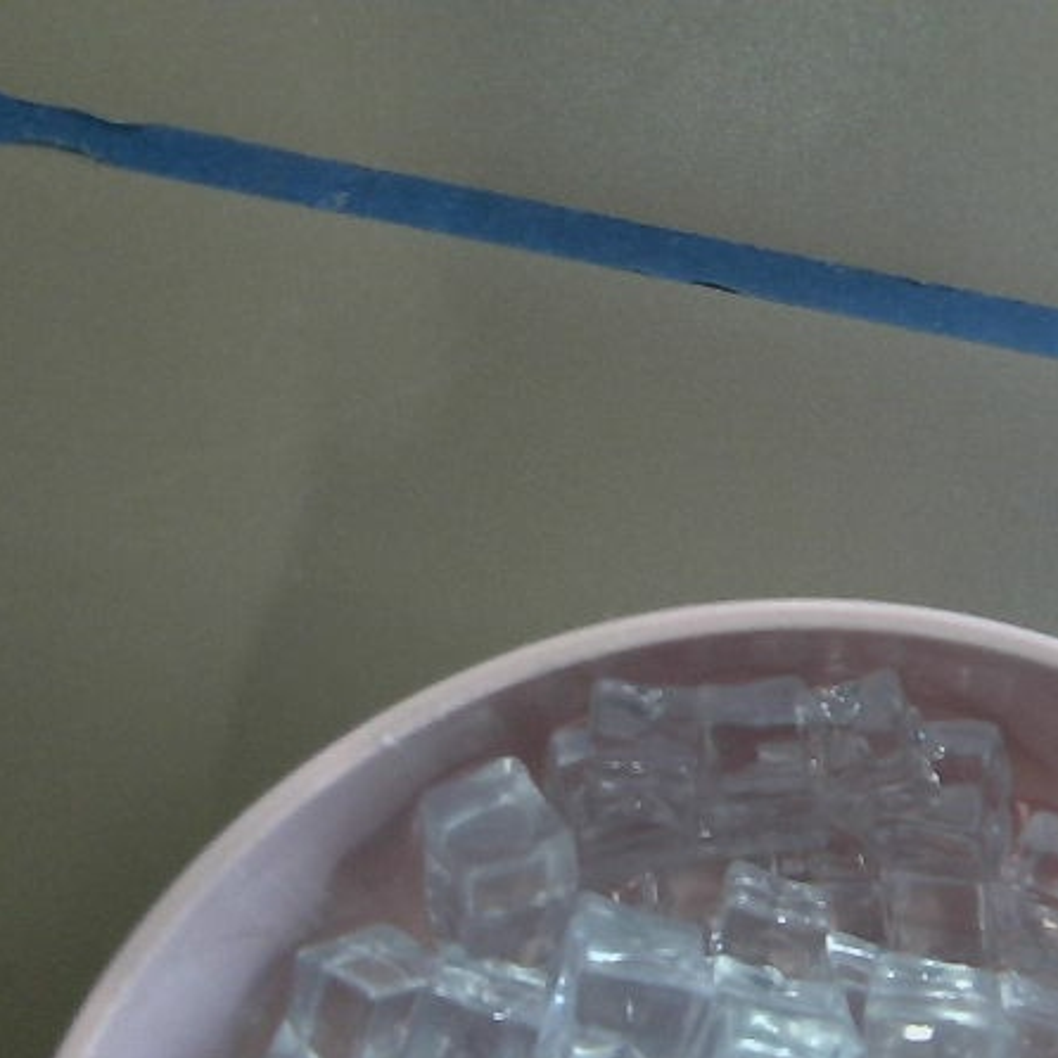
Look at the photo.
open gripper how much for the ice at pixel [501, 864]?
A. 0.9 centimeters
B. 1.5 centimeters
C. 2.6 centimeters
C
